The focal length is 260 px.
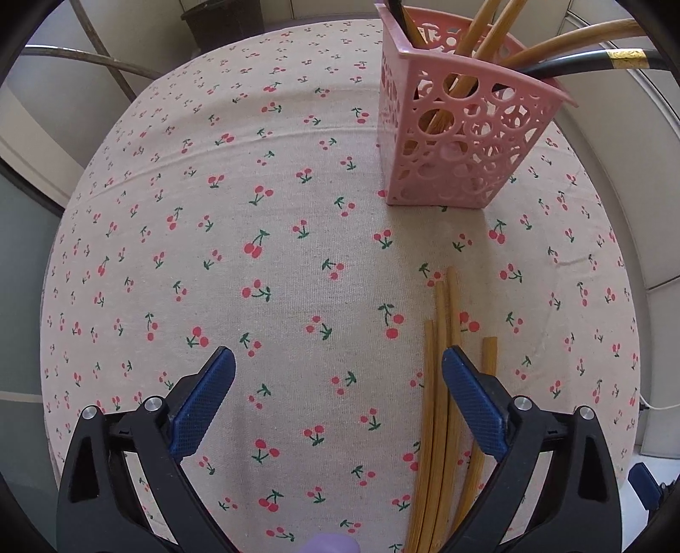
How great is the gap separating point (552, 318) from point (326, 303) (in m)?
0.14

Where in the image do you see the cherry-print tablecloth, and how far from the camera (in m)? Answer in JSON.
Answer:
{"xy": [254, 264], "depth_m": 0.146}

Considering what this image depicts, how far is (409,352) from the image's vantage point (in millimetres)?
128

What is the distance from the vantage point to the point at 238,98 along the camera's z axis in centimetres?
18.5

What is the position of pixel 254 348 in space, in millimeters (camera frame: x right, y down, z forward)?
(-46, 38, 133)

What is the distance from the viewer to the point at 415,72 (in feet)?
0.21

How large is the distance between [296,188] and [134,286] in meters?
0.14

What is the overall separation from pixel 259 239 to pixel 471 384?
0.437ft

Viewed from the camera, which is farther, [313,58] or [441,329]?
[313,58]

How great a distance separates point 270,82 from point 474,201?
0.670 ft

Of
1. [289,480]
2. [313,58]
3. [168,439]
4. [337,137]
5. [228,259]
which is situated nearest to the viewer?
[168,439]

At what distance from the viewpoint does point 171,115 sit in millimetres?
194

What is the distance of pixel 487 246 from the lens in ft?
0.47

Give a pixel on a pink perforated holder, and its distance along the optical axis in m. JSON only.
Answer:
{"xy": [459, 141], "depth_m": 0.094}

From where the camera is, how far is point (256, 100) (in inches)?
7.19

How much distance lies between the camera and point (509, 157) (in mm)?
98

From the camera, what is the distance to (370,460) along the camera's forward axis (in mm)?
113

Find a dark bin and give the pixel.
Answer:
(221, 21)

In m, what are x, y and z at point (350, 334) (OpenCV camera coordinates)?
(0.005, 0.029, 0.132)

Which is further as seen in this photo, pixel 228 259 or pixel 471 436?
pixel 228 259
